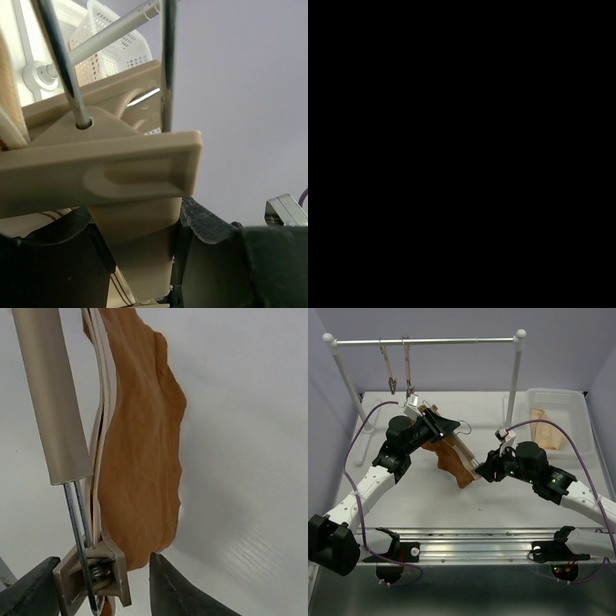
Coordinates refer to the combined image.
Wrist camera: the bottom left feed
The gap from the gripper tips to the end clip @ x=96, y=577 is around 1 cm.
